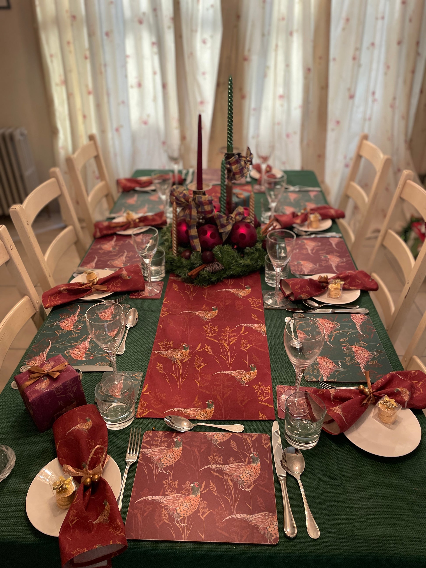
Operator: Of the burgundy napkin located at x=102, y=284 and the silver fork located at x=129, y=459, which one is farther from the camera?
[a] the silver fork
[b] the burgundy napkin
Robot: [b] the burgundy napkin
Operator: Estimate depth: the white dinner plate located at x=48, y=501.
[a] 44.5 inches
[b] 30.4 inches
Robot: [a] 44.5 inches
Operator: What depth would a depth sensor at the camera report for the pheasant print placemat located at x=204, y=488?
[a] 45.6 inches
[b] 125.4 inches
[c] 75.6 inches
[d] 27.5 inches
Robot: [a] 45.6 inches
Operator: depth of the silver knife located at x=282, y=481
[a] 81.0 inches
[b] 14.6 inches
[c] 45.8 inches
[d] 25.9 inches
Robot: [c] 45.8 inches
